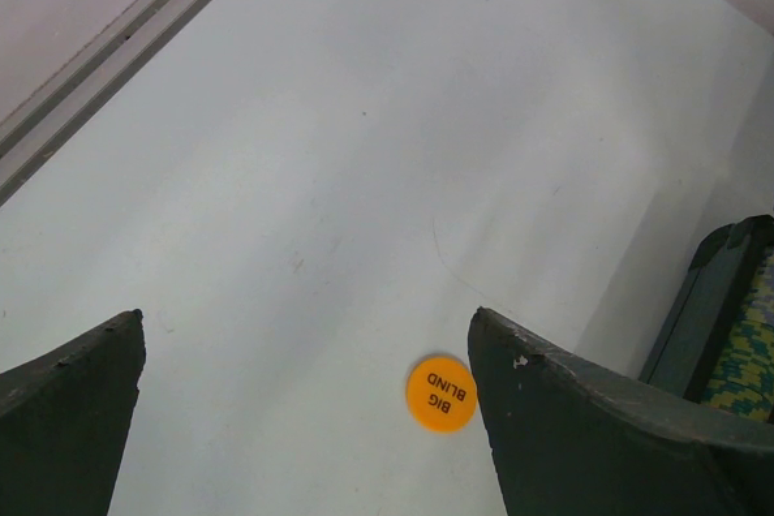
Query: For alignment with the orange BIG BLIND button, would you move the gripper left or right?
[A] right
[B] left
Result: A
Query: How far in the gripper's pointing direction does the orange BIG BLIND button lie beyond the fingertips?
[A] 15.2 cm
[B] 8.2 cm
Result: B
